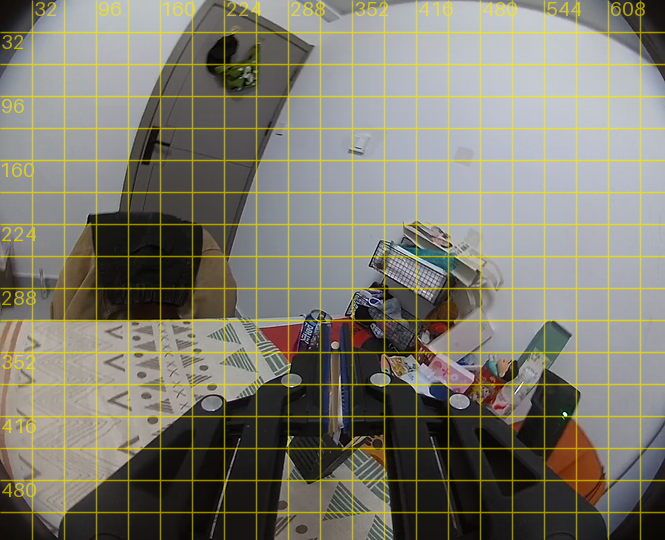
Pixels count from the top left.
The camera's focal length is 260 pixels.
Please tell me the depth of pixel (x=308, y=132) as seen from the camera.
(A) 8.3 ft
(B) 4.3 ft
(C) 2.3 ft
B
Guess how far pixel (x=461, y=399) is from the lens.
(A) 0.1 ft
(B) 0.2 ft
B
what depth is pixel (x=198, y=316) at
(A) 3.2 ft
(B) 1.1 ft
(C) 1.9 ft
C
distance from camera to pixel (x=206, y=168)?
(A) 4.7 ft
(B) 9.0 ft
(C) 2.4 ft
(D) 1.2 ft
A
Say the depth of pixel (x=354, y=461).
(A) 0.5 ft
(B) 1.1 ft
B
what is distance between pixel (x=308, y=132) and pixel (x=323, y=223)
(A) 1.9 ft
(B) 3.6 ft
A
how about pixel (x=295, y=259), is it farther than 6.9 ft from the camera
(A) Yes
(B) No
B
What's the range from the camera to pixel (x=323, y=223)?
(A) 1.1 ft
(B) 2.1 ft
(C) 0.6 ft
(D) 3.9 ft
D
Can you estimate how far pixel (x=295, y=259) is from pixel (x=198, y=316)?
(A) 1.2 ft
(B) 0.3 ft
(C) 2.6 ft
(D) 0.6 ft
C
